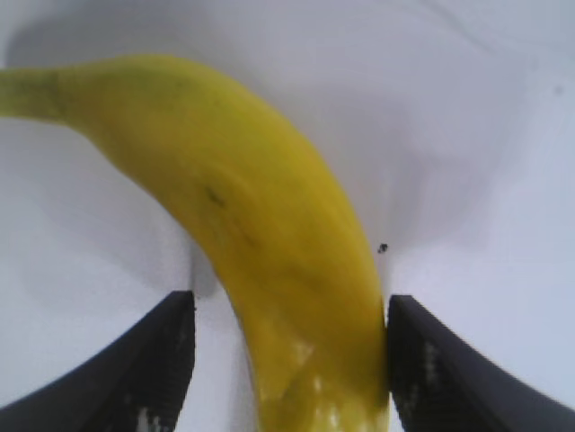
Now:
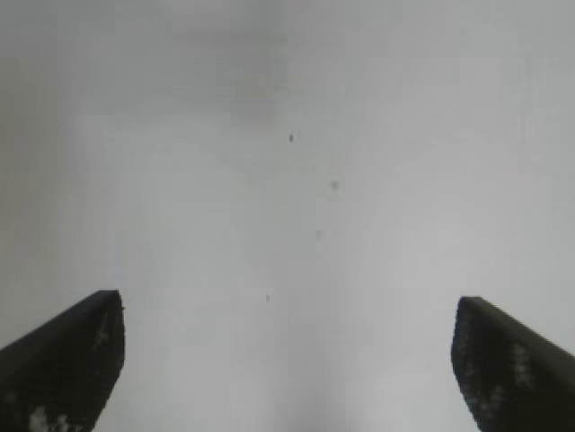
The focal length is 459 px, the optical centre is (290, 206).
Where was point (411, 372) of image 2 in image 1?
out of view
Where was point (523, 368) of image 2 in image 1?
on the gripper
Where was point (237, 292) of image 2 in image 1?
out of view
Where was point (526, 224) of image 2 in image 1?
out of view
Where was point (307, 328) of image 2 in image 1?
out of view
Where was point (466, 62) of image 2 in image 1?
out of view
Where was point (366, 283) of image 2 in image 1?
out of view
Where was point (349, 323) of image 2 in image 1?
out of view
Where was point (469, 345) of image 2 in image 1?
on the gripper
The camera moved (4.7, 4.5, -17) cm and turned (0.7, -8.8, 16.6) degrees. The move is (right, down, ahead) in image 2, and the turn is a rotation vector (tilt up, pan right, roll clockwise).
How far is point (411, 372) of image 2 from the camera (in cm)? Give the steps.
Same point in image 1: out of view, so can't triangulate
Depth by eye ≈ 32.5 cm
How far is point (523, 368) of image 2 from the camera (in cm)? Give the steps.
Same point in image 1: it moves with the camera, so can't triangulate
Depth by eye ≈ 9.2 cm
